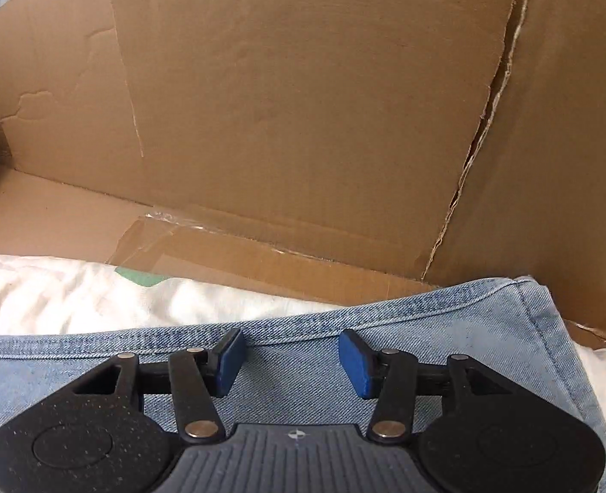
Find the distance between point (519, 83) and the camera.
around 3.4 inches
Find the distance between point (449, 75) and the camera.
around 4.0 inches
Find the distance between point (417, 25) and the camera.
around 3.6 inches
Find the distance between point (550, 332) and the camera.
around 5.3 inches
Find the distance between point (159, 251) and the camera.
around 8.4 inches
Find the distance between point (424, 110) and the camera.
around 4.6 inches
